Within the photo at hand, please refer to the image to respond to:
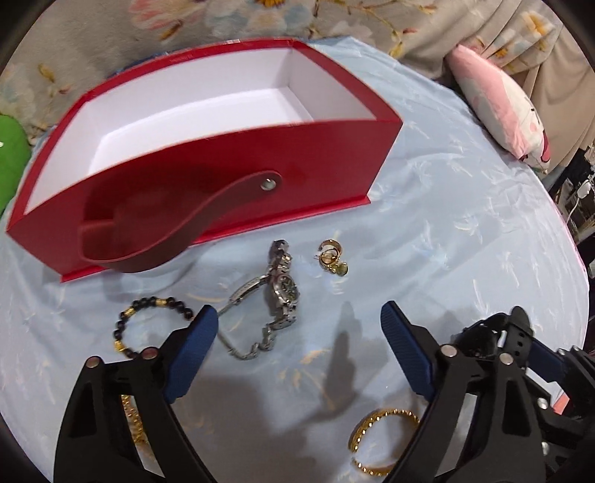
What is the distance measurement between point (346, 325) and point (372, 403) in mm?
63

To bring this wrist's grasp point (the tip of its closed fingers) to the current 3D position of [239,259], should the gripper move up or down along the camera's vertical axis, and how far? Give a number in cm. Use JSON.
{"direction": "up", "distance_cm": 2.1}

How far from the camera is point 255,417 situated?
114 mm

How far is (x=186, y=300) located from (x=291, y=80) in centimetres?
32.3

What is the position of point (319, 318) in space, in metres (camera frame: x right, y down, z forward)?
(0.016, 0.054, 0.152)

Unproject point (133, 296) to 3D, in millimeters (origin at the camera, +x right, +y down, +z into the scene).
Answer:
(-129, 44, 142)

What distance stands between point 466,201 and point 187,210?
1.003 ft

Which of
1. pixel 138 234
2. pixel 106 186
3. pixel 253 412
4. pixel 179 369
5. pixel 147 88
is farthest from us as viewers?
pixel 147 88

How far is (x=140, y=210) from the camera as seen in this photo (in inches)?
4.77

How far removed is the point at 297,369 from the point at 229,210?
4.47 inches

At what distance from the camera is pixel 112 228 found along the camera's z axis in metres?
0.114

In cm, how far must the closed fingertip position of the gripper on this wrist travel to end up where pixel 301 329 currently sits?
3.1

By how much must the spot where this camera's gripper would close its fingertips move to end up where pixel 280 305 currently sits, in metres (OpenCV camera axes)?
(-0.011, 0.007, 0.016)

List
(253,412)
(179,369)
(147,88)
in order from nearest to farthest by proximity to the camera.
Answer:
(179,369)
(253,412)
(147,88)

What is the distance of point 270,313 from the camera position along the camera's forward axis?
15.1 centimetres

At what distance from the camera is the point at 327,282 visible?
6.52 inches

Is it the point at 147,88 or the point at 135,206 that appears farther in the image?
the point at 147,88

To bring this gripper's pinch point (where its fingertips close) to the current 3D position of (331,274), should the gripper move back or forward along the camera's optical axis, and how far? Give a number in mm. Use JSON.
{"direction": "forward", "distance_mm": 39}

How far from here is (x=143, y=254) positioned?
104mm

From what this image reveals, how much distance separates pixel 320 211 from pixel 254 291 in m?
0.087

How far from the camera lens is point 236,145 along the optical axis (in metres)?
0.111

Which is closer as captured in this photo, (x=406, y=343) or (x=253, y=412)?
(x=406, y=343)

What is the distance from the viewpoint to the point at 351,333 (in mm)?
148

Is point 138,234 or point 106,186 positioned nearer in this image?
point 106,186

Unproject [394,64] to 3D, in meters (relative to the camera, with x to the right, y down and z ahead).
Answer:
(0.218, -0.397, 0.364)

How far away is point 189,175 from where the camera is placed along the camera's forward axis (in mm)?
116

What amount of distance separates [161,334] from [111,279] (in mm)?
72
